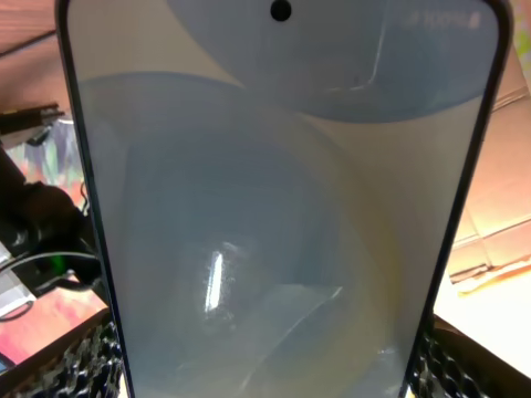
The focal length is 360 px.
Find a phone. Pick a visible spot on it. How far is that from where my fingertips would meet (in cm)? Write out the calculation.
Where the fingertips would meet: at (270, 326), depth ~ 9.5 cm
Phone: at (281, 116), depth ~ 6.7 cm
Forward = object depth - fingertip depth = 6.7 - 9.5 = -2.8 cm
Right of the fingertips ~ 0.2 cm
Down from the fingertips ~ -4.9 cm
Distance = sqrt(forward**2 + right**2 + down**2) = sqrt((-2.8)**2 + 0.2**2 + (-4.9)**2) = 5.6 cm
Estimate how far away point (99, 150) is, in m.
0.070
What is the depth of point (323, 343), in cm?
8.7
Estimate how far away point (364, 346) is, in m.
0.086
